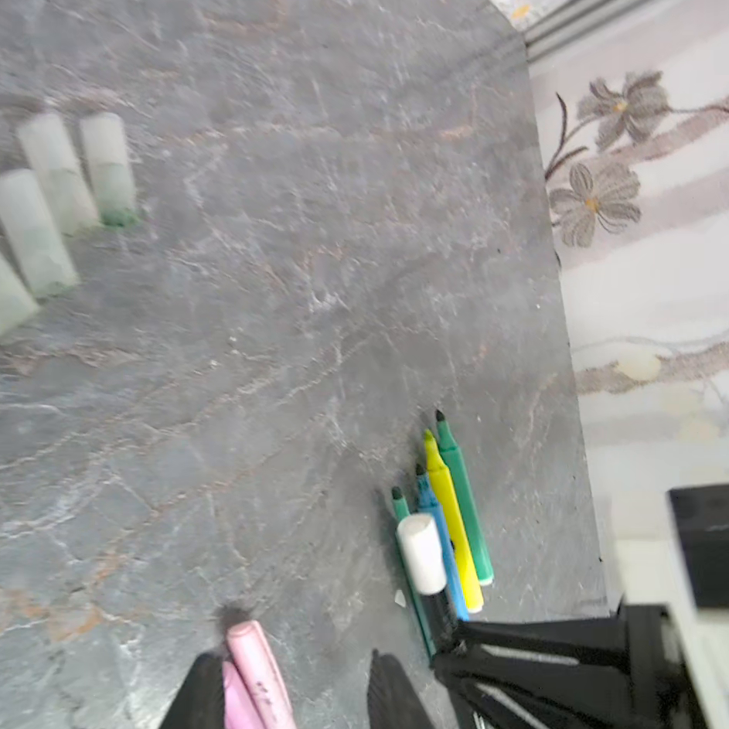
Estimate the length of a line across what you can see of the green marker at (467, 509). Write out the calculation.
Actual size ≈ 12.2 cm
Opposite edges: (438, 411), (490, 584)
Size in the image = √((490 - 438)² + (584 - 411)²) = 181 px
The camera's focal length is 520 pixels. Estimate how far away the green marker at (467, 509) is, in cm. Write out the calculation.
Distance = focal length · actual size / size in the image = 520 · 12.2 / 181 = 35.0 cm
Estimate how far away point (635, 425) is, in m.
0.668
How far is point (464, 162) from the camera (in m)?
0.453
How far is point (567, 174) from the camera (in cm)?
69.1
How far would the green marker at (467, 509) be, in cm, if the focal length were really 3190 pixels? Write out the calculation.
Distance = focal length · actual size / size in the image = 3190 · 12.2 / 181 = 215.0 cm
